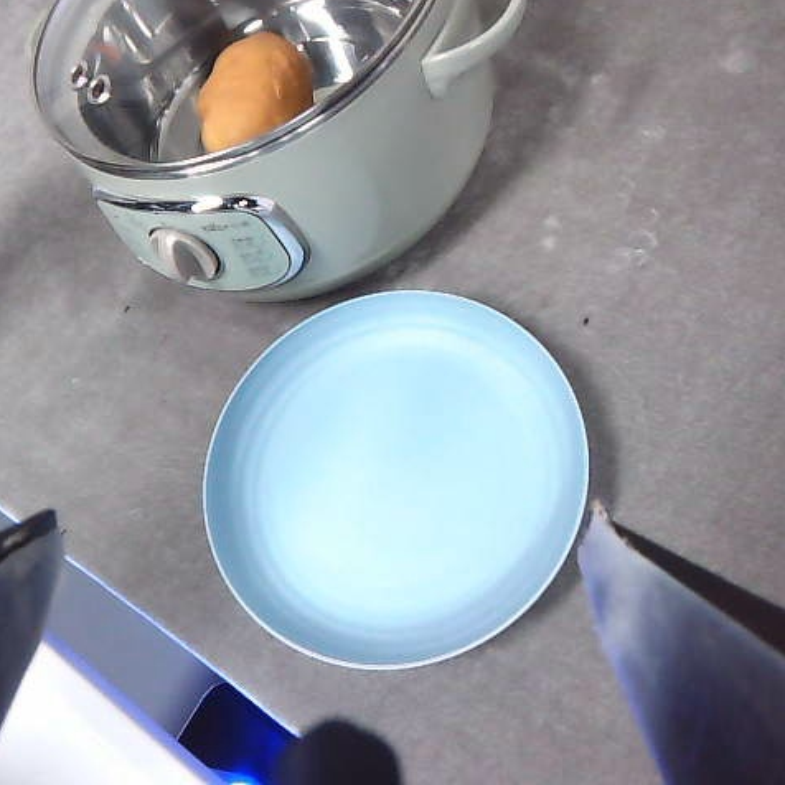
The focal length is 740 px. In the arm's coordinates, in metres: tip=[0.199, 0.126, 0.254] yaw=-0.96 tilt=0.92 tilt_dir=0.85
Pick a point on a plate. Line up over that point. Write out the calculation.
Plate: at (398, 475)
Spot straight below the gripper: (479, 702)
Gap right in the image ~ -0.030 m
Gap up in the image ~ 0.110 m
Image right, in the arm's axes = (cos(yaw), sin(yaw)) = (cos(-0.96), sin(-0.96)) = (0.574, -0.819)
Image up, in the arm's axes = (-sin(yaw), cos(yaw)) = (0.819, 0.574)
Move = gap right * image right + gap up * image up = -0.030 * (0.574, -0.819) + 0.110 * (0.819, 0.574) = (0.073, 0.088) m
Target = tip + move = (0.199, 0.126) + (0.073, 0.088) = (0.272, 0.214) m
Length of the move = sqrt(0.073**2 + 0.088**2) = 0.114 m
Lined up to begin with (within 0.02 m)? 0.114 >= 0.02, so no
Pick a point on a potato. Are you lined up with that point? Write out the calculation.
Potato: at (258, 86)
Spot straight below the gripper: (479, 702)
Gap right in the image ~ -0.078 m
Gap up in the image ~ 0.298 m
Image right, in the arm's axes = (cos(yaw), sin(yaw)) = (cos(-0.96), sin(-0.96)) = (0.574, -0.819)
Image up, in the arm's axes = (-sin(yaw), cos(yaw)) = (0.819, 0.574)
Move = gap right * image right + gap up * image up = -0.078 * (0.574, -0.819) + 0.298 * (0.819, 0.574) = (0.199, 0.235) m
Target = tip + move = (0.199, 0.126) + (0.199, 0.235) = (0.398, 0.361) m
Length of the move = sqrt(0.199**2 + 0.235**2) = 0.308 m
Lined up (within 0.02 m)? 0.308 >= 0.02, so no
